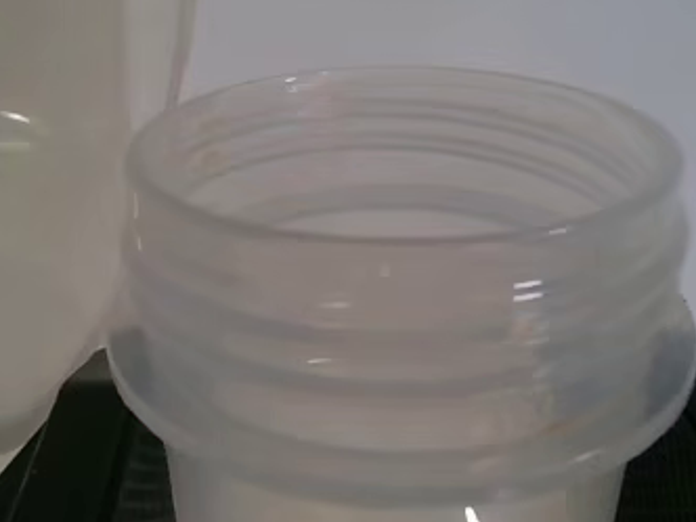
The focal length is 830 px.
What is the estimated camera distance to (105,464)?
65 millimetres

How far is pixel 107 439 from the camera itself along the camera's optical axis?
2.63 inches

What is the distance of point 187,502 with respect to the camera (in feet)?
0.244

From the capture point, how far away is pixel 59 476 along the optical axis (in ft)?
0.209

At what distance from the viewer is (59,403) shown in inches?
2.74

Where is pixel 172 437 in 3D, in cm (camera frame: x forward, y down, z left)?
(7.1, 1.5, 1.5)

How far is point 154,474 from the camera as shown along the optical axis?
71mm

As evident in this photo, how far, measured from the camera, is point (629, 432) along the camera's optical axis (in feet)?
0.240

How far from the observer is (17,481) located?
0.208 ft

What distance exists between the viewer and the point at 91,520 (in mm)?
61
